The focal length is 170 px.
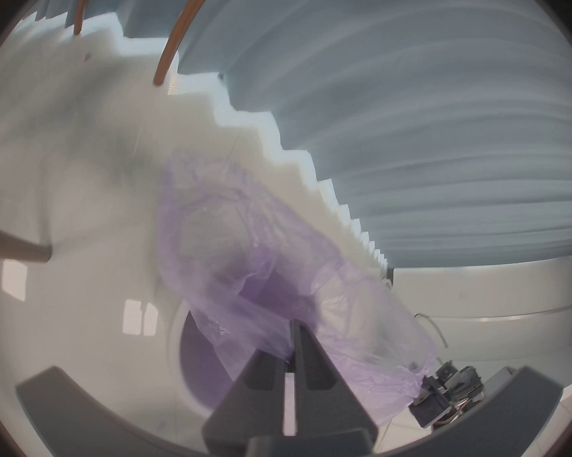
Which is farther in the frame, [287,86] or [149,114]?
[287,86]

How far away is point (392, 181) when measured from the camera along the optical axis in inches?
24.37

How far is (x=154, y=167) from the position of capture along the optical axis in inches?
11.15

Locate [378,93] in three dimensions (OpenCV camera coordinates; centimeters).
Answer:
(22.1, -32.8, 31.5)

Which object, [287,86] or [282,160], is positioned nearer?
[287,86]

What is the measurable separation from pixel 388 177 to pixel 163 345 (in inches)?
34.64

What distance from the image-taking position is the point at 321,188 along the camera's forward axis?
781mm

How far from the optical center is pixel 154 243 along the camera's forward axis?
0.268 metres

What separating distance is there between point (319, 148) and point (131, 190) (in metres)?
0.602

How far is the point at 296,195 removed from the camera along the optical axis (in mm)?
629

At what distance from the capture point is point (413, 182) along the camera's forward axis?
22.68 inches

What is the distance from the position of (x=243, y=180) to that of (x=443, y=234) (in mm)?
1182

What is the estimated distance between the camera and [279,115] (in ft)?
1.597

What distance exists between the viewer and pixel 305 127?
0.463 m

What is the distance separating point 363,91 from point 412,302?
2185 mm

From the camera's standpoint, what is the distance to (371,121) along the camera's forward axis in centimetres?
35.8

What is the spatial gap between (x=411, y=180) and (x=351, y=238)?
1.719ft

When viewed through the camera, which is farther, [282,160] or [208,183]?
[282,160]

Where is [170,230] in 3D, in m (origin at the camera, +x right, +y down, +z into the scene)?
(-0.199, 0.003, 0.258)

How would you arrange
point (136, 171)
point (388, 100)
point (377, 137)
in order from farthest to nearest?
point (377, 137) → point (388, 100) → point (136, 171)

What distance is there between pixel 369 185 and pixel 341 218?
0.931 feet

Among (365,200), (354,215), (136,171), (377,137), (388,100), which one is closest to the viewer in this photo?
(136,171)

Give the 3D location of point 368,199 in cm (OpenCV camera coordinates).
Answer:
(38.3, -13.8, 74.0)
